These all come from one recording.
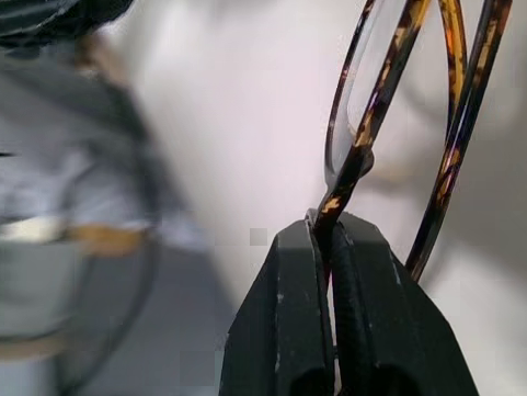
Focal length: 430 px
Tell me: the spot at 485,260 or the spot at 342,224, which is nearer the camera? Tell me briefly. The spot at 342,224 is nearer.
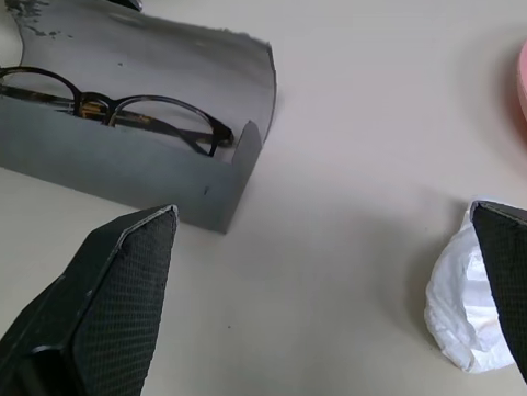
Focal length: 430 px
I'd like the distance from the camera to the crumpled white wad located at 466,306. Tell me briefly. Close to 0.176 meters.
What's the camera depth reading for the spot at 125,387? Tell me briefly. Around 0.072 meters.
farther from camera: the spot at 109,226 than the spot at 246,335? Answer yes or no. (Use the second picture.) No.
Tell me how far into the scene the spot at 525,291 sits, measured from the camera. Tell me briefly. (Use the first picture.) Roughly 0.103 meters from the viewpoint.
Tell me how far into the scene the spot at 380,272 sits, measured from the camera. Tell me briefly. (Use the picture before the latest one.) 0.070 meters or so.
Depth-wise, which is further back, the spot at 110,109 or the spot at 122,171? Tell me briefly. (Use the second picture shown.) The spot at 110,109 is further.
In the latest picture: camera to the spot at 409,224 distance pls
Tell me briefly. 0.221 meters.
